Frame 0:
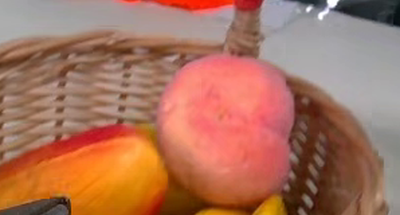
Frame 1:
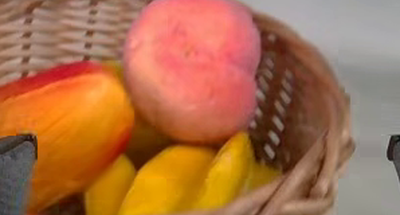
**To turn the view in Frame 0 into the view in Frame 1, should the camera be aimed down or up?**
down

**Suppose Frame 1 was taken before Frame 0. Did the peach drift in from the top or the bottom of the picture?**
the top

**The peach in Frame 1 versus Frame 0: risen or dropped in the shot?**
risen

